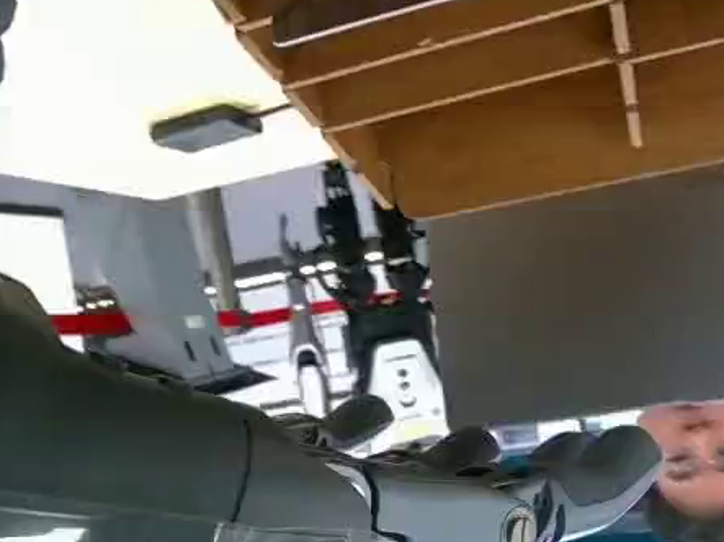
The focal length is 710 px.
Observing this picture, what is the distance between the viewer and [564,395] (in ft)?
1.20

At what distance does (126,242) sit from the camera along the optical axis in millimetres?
1634

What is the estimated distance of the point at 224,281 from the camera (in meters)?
2.18

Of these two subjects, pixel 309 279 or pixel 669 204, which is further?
pixel 309 279

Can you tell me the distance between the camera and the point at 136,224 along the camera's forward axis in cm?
162.5

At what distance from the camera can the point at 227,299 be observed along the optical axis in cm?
216.7

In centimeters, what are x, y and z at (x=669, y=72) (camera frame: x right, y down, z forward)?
(11.4, -7.4, 24.9)

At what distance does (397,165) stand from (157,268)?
1424 mm

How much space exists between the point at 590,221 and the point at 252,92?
0.27 metres

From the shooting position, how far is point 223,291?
7.084 feet

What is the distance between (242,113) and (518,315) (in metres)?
0.29

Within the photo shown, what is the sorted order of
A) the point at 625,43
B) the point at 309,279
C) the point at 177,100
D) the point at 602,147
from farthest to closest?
the point at 309,279
the point at 177,100
the point at 602,147
the point at 625,43

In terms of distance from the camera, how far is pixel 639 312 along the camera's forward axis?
36.0 centimetres

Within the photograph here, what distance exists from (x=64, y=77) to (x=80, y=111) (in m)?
0.07

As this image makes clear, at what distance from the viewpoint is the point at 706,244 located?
355 millimetres

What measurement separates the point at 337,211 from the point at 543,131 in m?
2.25

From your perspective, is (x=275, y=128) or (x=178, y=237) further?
(x=178, y=237)

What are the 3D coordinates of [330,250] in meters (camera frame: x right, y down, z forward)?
(-0.097, -0.071, 2.473)

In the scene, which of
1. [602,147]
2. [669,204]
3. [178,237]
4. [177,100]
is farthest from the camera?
[178,237]

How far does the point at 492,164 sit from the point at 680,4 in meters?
0.09

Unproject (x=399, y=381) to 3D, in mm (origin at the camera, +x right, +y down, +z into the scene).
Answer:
(129, 358, 2312)

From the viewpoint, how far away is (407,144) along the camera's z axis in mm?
283

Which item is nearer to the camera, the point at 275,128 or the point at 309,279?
the point at 275,128
